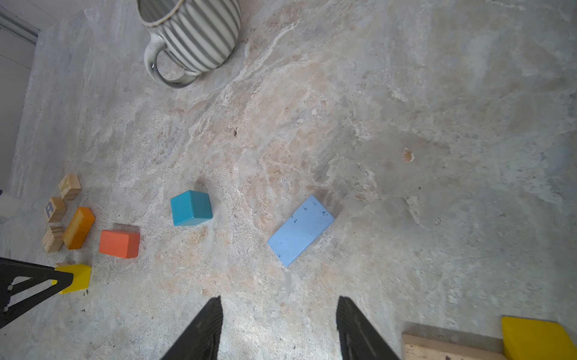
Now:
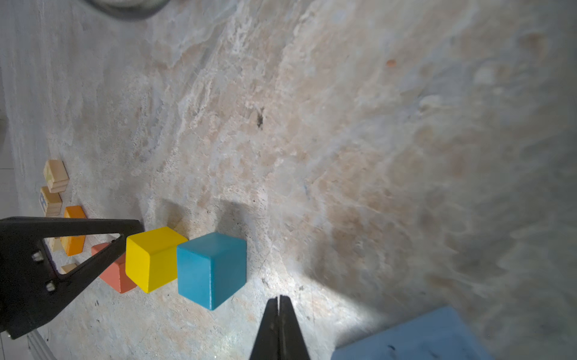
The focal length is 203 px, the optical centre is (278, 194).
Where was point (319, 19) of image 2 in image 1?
[261, 93]
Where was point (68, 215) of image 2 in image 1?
[80, 213]
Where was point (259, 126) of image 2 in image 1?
[234, 135]
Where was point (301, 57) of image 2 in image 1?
[254, 106]
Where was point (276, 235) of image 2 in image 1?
[242, 187]
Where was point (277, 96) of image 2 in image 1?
[243, 122]
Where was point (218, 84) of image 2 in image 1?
[214, 118]
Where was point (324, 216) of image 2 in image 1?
[265, 172]
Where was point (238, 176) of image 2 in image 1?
[222, 161]
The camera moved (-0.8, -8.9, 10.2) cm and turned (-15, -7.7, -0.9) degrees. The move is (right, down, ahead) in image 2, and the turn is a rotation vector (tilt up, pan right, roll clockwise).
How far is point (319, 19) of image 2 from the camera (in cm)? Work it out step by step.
Match in image 1: (261, 93)
Lens distortion: small, but non-square pixels can throw off triangulation
Depth by eye ≈ 9.4 cm
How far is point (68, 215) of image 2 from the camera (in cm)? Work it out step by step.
Match in image 1: (80, 213)
Lens distortion: small
Corrected for the turn = (80, 213) rotated by (15, 7.7, 0.9) degrees = (126, 158)
Shift in x = 126 − 68 = 58 px
Pixels from centre = 126 − 278 = -152 px
Depth = (focal length × move right − pixels from centre × move ahead) / shift = (203 × (-0.8) − (-152) × 10.2) / 58 = (-162.4 − (-1550.4)) / 58 = 1388 / 58 = 23.9 cm
